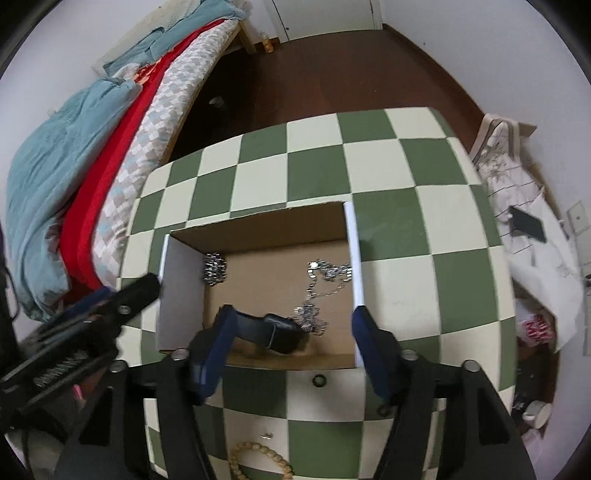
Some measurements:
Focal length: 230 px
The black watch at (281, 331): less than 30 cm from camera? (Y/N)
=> Y
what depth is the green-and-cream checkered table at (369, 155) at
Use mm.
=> 248 mm
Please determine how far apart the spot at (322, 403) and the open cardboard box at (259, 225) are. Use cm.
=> 17.5 cm
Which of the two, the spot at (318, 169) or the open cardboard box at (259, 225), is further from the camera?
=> the spot at (318, 169)
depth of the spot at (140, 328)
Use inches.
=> 10.3 in
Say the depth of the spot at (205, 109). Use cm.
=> 118.5 cm
